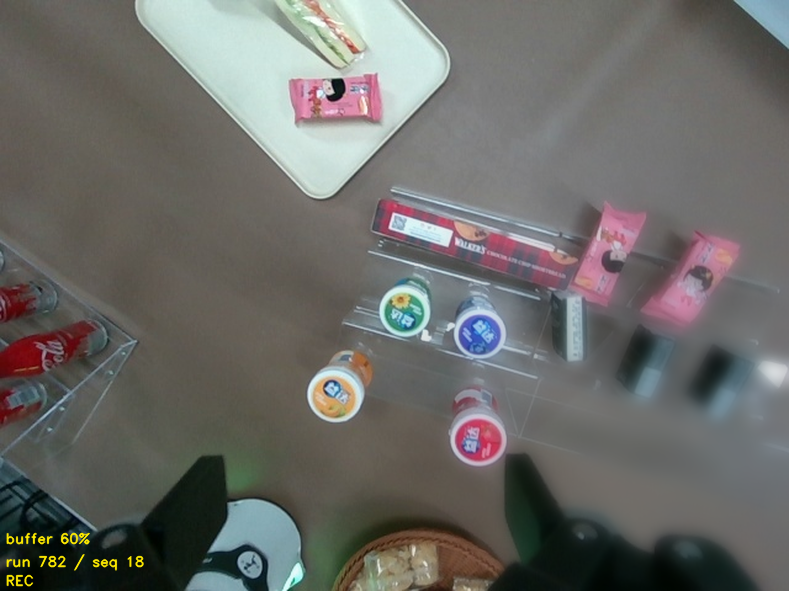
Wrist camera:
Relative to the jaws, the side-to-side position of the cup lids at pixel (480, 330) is 9 centimetres to the right.
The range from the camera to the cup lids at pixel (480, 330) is 50 centimetres.
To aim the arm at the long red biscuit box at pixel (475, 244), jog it 9 centimetres to the right and 6 centimetres up.
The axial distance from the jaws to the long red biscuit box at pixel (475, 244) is 40 centimetres.
